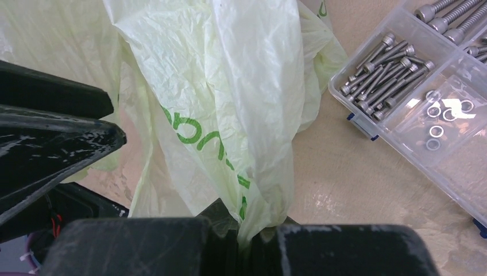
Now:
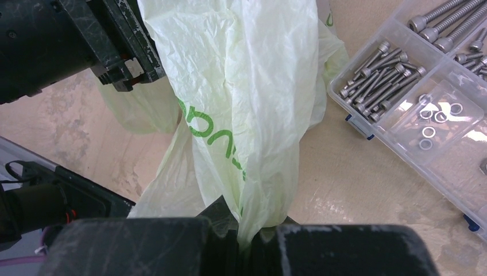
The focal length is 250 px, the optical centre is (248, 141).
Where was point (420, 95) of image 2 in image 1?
[428, 91]
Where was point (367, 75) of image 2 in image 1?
[370, 70]
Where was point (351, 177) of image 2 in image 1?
[353, 180]
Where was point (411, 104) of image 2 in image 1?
[417, 101]
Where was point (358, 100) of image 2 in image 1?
[361, 97]
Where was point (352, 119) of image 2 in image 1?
[354, 118]
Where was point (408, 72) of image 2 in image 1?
[414, 67]
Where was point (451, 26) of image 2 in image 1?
[461, 16]
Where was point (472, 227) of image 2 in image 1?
[484, 234]
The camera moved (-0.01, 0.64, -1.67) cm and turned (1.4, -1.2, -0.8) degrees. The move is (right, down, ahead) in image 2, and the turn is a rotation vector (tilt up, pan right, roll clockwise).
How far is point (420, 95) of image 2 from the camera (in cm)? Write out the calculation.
Same point in image 1: (428, 91)
Lens distortion: small
Corrected for the turn = (428, 91) rotated by (-1.4, 1.2, 0.8) degrees = (436, 99)
Parallax in x = 436 - 420 = 16 px
Pixels from centre = 436 - 248 = 188 px
Depth = (focal length * move right - pixels from centre * move ahead) / parallax = (250 * (-0.01) - 188 * (-1.67)) / 16 = (-2.5 - (-313.96)) / 16 = 311.46 / 16 = 19.5 cm
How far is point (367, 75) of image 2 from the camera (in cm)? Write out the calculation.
Same point in image 1: (370, 70)
Lens distortion: small
Corrected for the turn = (370, 70) rotated by (-1.4, 1.2, 0.8) degrees = (377, 78)
Parallax in x = 377 - 367 = 10 px
Pixels from centre = 377 - 248 = 129 px
Depth = (focal length * move right - pixels from centre * move ahead) / parallax = (250 * (-0.01) - 129 * (-1.67)) / 10 = (-2.5 - (-215.43)) / 10 = 212.93 / 10 = 21.3 cm
